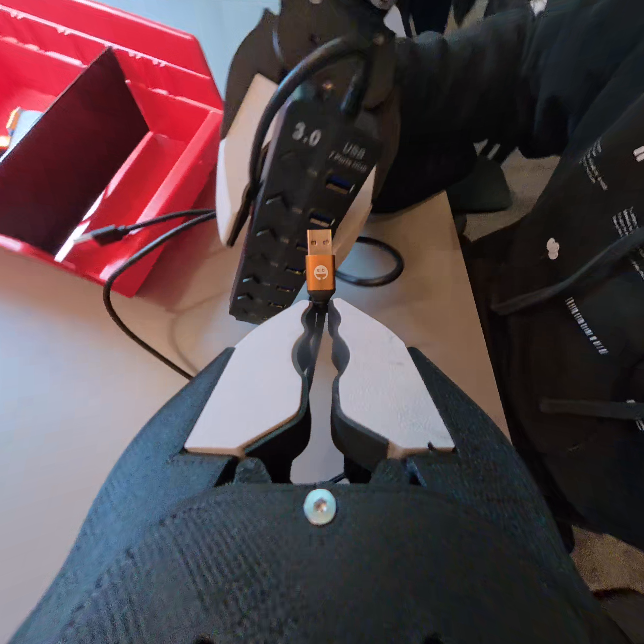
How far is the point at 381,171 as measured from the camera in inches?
6.81

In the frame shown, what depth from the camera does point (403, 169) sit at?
300mm

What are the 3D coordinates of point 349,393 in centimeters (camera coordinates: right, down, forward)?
(0.8, 2.1, 7.8)

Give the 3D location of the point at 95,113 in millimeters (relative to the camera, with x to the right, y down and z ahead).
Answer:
(-209, -192, 249)

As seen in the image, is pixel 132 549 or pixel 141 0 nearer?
pixel 132 549

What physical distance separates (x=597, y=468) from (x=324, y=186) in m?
0.298

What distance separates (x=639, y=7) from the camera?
19.9 centimetres

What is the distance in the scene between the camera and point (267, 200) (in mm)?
139

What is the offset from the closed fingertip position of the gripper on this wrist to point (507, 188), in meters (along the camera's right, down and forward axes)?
(0.276, -0.189, 0.257)

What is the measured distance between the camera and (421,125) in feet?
0.933

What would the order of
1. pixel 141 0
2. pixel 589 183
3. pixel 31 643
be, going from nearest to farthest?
pixel 31 643
pixel 589 183
pixel 141 0

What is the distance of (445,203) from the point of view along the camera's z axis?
317mm

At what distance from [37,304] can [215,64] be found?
35.7cm

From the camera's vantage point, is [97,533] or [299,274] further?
[299,274]

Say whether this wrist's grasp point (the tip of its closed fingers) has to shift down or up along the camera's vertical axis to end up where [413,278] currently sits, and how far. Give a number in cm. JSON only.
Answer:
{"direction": "up", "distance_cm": 3.7}

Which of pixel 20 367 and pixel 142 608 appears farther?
pixel 20 367

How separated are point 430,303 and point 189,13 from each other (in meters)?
0.512

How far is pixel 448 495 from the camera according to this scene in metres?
0.055

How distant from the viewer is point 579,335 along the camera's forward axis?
0.734 feet

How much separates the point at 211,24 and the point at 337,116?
44.6 centimetres

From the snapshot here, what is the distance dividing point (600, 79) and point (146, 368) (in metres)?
0.471

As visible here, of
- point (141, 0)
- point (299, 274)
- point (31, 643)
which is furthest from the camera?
point (141, 0)

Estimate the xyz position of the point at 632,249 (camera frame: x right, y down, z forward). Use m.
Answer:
(0.219, -0.051, 0.191)

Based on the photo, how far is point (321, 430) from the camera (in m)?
0.240

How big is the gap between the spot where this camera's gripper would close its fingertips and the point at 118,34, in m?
0.309

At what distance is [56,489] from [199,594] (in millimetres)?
276

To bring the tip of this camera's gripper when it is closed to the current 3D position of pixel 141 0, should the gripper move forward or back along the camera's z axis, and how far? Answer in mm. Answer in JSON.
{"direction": "forward", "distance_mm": 231}
